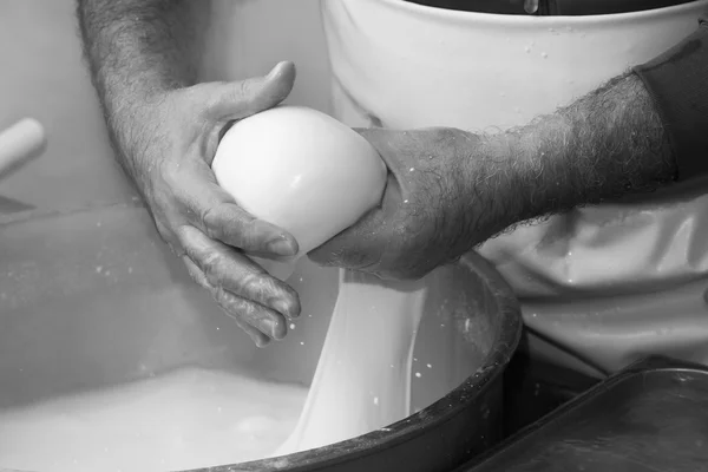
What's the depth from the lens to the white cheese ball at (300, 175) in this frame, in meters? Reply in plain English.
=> The camera is separated from the white cheese ball at (300, 175) by 0.956 m.
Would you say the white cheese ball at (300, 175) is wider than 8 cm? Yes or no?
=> yes
